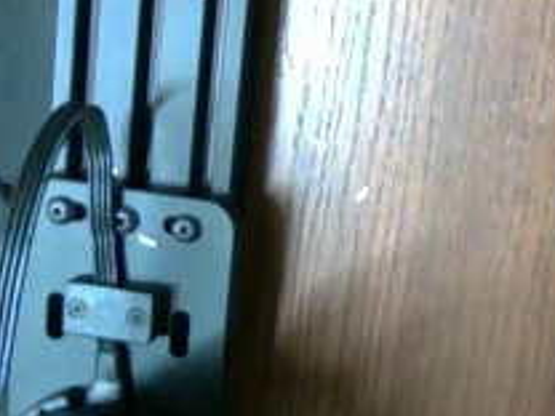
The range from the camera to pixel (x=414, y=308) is 30.0 cm.
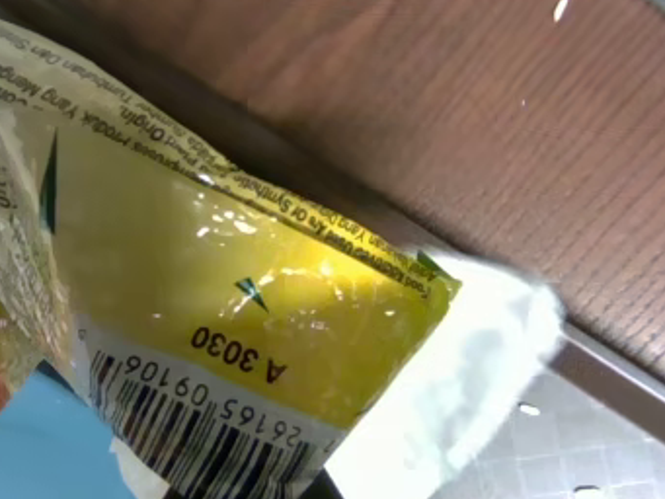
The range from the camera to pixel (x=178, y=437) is 7.1 cm.
